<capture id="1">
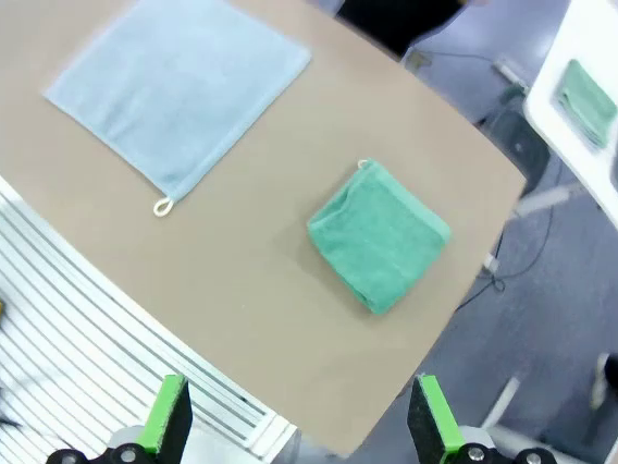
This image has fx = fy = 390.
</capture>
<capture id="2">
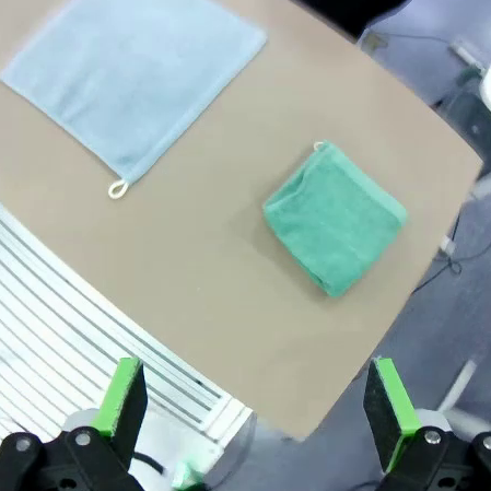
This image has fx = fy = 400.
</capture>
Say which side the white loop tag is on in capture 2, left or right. left
